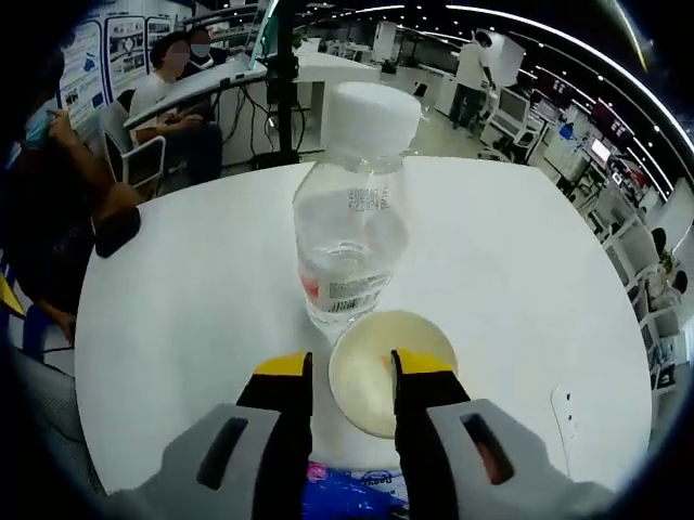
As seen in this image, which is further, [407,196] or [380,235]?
[407,196]

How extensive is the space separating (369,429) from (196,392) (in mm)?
154

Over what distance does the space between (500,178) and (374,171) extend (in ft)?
1.652

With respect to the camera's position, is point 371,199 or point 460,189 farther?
point 460,189

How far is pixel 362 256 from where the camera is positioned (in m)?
0.101

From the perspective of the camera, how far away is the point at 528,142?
177.1 cm

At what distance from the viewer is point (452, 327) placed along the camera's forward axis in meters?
0.206

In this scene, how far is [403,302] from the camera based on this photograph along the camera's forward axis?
0.217 m

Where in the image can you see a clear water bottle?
(352, 255)

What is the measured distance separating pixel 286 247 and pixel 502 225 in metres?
0.330

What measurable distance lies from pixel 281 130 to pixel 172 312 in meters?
0.539

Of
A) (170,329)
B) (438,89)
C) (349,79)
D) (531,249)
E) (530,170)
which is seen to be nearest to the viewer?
(170,329)

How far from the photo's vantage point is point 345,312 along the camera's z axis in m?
0.135

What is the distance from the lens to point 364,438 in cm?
13.9

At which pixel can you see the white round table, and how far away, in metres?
[184, 336], 0.164 metres

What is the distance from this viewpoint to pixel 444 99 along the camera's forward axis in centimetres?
286.1

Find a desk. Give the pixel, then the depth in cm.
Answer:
[195, 92], 22.9 cm

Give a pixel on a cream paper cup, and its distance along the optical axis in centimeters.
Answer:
(374,336), 11.9 centimeters

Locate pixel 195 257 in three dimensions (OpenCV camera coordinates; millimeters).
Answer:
(-174, 1, 215)

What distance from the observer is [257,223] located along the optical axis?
0.253 m

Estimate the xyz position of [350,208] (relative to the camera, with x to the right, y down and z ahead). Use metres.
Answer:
(0.000, -0.018, 0.085)
